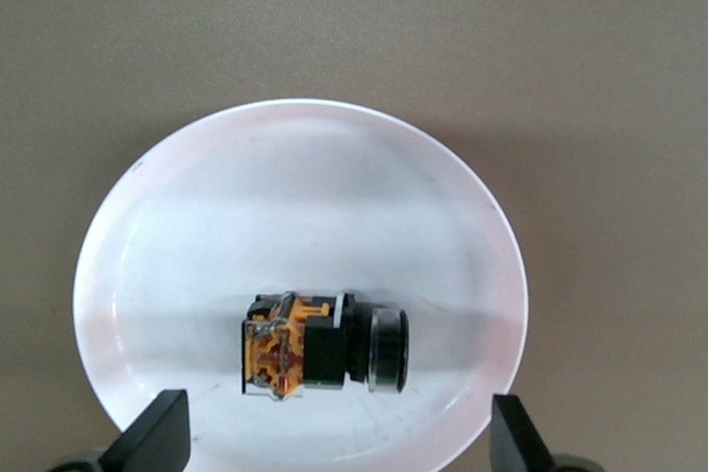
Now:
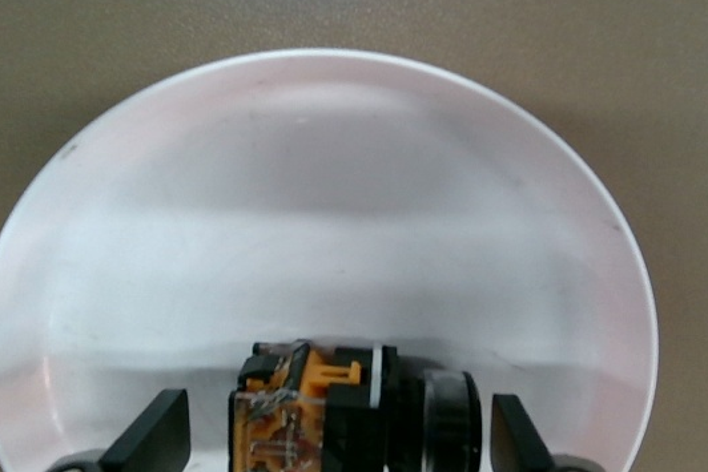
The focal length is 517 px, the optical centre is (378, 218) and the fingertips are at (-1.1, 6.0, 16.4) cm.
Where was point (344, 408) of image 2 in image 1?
[317, 329]
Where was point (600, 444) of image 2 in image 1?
[497, 364]
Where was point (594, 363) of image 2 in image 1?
[490, 305]
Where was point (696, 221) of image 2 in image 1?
[558, 203]
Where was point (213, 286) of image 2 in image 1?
[228, 255]
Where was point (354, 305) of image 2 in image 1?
[324, 265]
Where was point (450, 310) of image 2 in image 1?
[390, 268]
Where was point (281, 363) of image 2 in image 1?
[275, 306]
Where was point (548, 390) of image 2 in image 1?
[462, 325]
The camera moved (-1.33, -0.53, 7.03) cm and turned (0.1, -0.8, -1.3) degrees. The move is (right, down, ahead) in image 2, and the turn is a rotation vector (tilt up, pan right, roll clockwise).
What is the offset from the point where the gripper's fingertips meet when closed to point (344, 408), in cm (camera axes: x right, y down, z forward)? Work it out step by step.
Same point in image 1: (317, 329)
Lens distortion: small
With the camera's turn undone = (317, 329) rotated by (-0.1, 0.8, 1.3) degrees = (322, 328)
Parallax in y = 328 - 408 = -80 px
Pixels from centre = 328 - 218 = 110 px
Depth = (focal length · move down - pixels from centre · move ahead) / parallax = (517 · (-0.53) - 110 · 7.03) / (-80) = (-274.01 - 773.3) / (-80) = -1047.31 / (-80) = 13.1 cm
Right of the camera = (x - centre x) · depth / focal length = (344 - 378) · 13.1 / 517 = -0.9 cm
Down from the camera = (y - centre y) · depth / focal length = (408 - 218) · 13.1 / 517 = 4.8 cm
Offset = (right, down, depth) - fingertips = (-0.9, 4.8, 13.1) - (-1.1, 6.0, 16.4) = (0.2, -1.2, -3.3) cm
Between the fingers? maybe
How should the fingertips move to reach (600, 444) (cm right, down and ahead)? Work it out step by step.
Same point in image 1: (497, 364)
Lens distortion: small
With the camera's turn undone = (497, 364) rotated by (-0.1, 0.8, 1.3) degrees = (501, 368)
Parallax in x = 501 - 600 = -99 px
Pixels from centre = 501 - 378 = 123 px
Depth = (focal length · move right - pixels from centre · move ahead) / parallax = (517 · (-1.33) - 123 · 7.03) / (-99) = (-687.61 - 864.69) / (-99) = -1552.3 / (-99) = 15.7 cm
Right of the camera = (x - centre x) · depth / focal length = (600 - 378) · 15.7 / 517 = 6.7 cm
Down from the camera = (y - centre y) · depth / focal length = (444 - 218) · 15.7 / 517 = 6.9 cm
Offset = (right, down, depth) - fingertips = (6.7, 6.9, 15.7) - (-1.1, 6.0, 16.4) = (7.8, 0.9, -0.7) cm
Between the fingers? no
